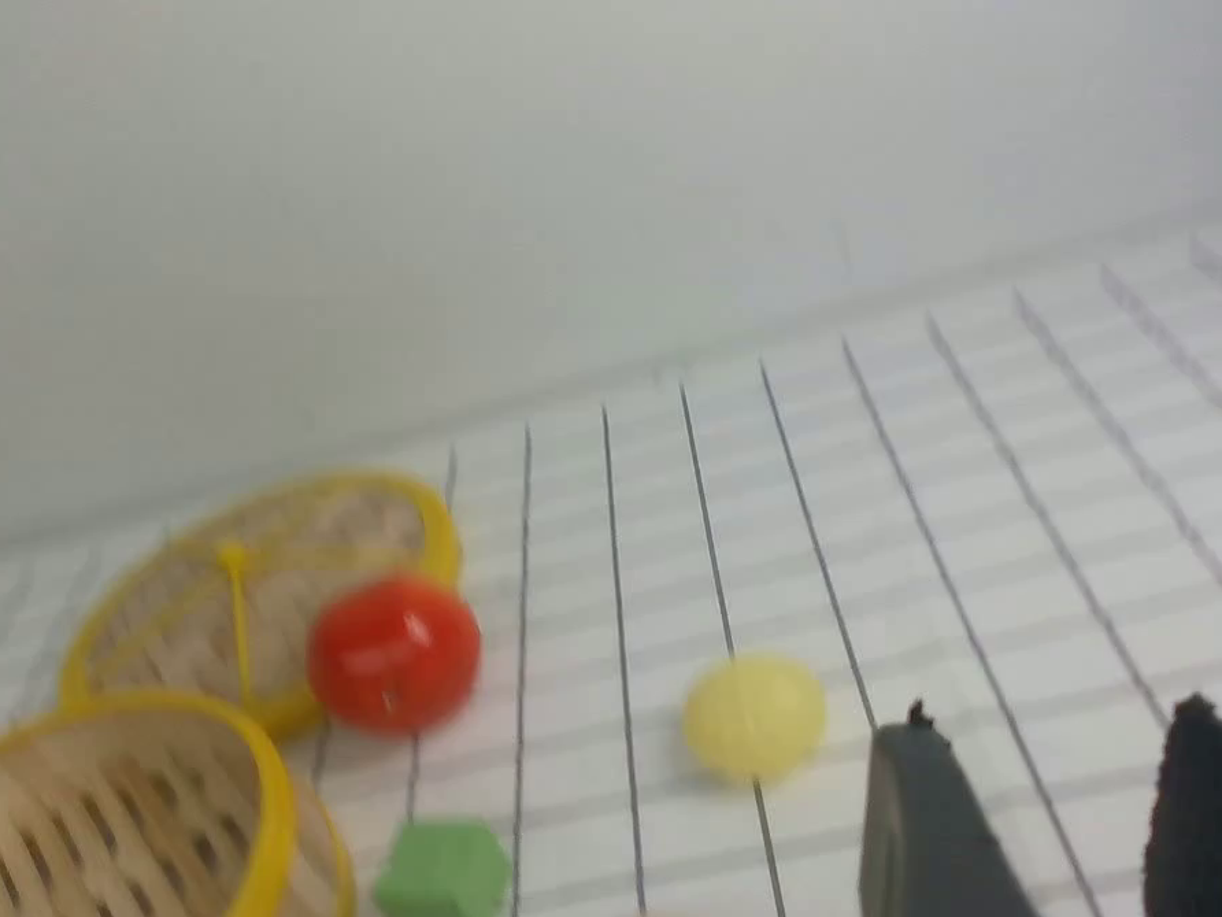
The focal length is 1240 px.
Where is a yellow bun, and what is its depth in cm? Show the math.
Location: (754, 716)
Endpoints: (681, 719), (826, 719)
Apparent size = 826 - 681 = 145 px
Physical size ≈ 5.4 cm
Depth = focal length · physical size / apparent size = 1240 · 5.4 / 145 = 46.2 cm
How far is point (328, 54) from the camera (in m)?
0.627
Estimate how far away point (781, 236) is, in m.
0.698
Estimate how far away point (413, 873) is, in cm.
44.9
